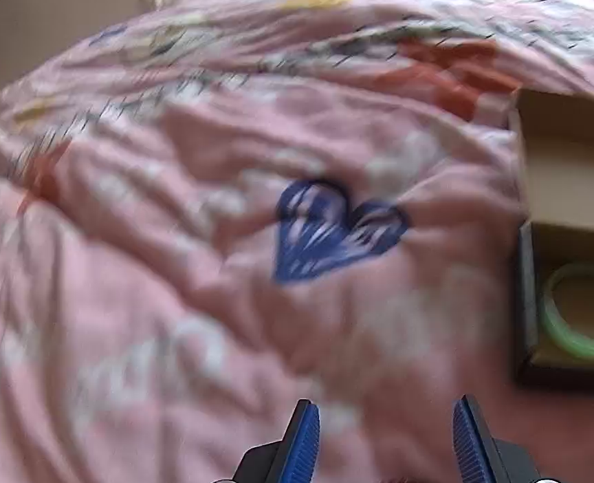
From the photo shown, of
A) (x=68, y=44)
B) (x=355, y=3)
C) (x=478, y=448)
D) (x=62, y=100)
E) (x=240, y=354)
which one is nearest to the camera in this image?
(x=478, y=448)

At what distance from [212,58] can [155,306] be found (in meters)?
0.416

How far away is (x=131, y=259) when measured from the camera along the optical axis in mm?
371

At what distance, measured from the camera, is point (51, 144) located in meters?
0.549

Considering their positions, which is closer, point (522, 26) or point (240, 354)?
point (240, 354)

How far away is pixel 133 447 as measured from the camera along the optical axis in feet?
0.822

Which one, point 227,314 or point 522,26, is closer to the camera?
point 227,314

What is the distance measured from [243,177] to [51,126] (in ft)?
1.473

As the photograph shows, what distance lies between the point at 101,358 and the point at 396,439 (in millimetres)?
226

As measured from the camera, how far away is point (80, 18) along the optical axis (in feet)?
5.077

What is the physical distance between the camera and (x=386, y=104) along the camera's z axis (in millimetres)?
412

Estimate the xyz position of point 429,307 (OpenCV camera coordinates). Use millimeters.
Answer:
(84, 42, 258)

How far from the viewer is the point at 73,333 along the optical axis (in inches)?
12.43

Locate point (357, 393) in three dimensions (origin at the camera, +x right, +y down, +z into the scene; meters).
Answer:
(0.036, 0.093, 0.246)

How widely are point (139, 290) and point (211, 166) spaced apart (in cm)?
14.2

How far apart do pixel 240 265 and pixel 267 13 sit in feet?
1.557

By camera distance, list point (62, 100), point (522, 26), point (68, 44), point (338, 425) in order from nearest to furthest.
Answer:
1. point (338, 425)
2. point (522, 26)
3. point (62, 100)
4. point (68, 44)

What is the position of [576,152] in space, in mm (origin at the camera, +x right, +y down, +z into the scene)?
(217, -81, 281)

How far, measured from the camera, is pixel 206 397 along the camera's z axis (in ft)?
0.872

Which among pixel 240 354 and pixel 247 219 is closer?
pixel 240 354

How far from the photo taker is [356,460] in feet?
0.729

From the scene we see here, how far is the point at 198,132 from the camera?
0.447m

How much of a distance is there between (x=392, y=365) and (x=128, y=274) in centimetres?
24.2
